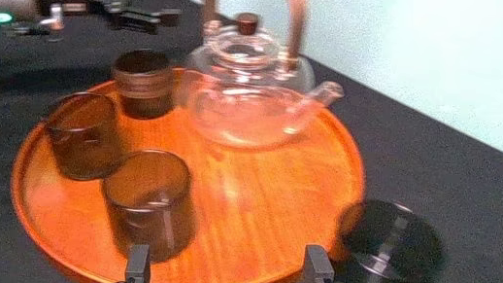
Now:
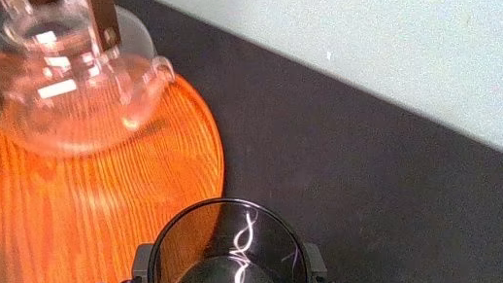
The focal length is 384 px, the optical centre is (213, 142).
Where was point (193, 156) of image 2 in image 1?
[333, 164]
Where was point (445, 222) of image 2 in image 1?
out of view
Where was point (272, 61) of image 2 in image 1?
[392, 107]
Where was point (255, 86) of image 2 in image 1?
[379, 123]
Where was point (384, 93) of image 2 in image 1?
[494, 145]
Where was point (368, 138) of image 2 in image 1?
[481, 176]
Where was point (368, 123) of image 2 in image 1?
[481, 165]
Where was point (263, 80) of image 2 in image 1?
[385, 119]
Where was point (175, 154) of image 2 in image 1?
[317, 159]
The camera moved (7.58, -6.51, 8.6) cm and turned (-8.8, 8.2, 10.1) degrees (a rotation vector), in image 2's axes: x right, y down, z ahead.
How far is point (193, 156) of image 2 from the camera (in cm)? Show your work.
Match in image 1: (333, 164)
Lens distortion: small
With the camera's turn undone = (333, 164) rotated by (8.8, -8.2, -10.1) degrees = (272, 89)
Disparity in x = 272 - 193 = 79 px
Pixels from centre = 272 - 213 = 59 px
Depth = (focal length * move right - pixels from centre * move ahead) / disparity = (384 * 7.58 - 59 * 8.6) / 79 = (2910.72 - 507.4) / 79 = 2403.32 / 79 = 30.4 cm
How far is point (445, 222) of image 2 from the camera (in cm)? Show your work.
Match in image 1: out of view, so can't triangulate
Depth ≈ 25.9 cm
